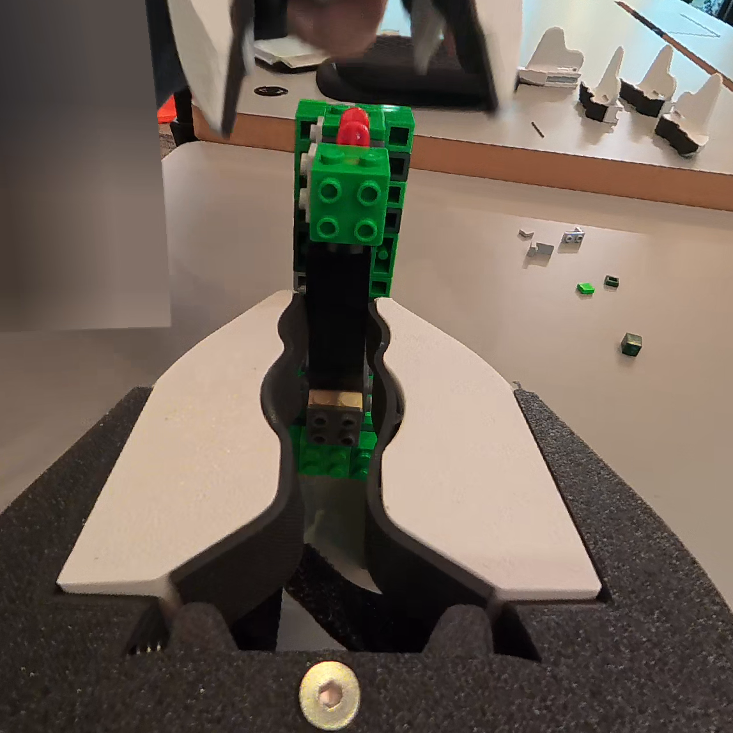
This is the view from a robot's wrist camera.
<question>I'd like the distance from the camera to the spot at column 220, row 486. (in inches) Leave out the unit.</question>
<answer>3.0</answer>
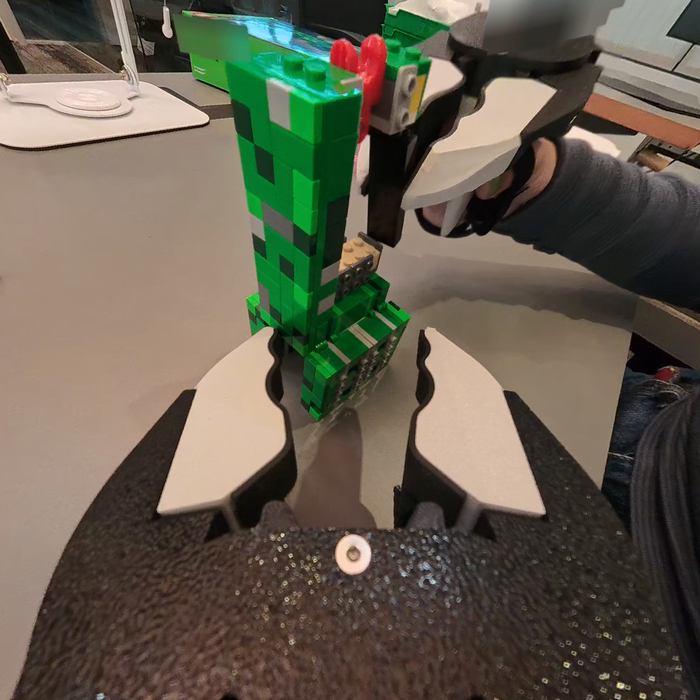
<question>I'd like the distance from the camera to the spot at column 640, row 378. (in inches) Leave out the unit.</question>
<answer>11.2</answer>
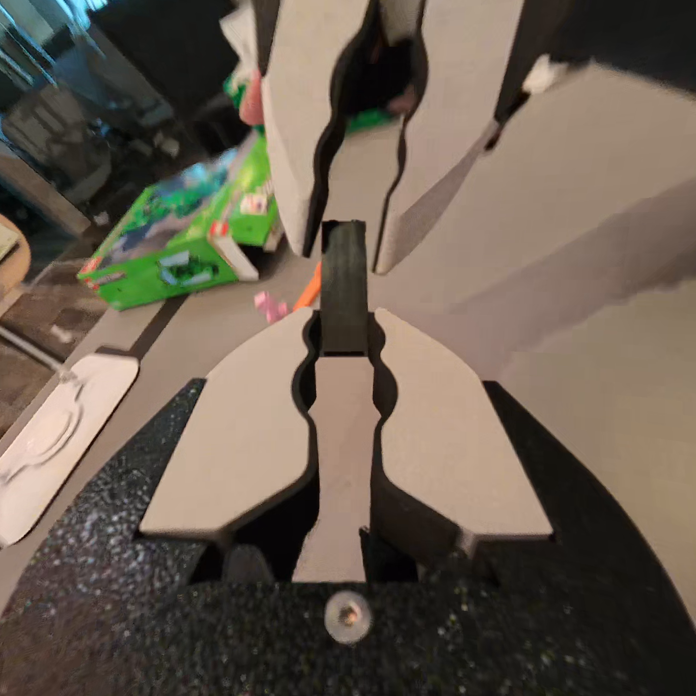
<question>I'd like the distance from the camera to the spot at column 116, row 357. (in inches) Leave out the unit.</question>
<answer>21.4</answer>
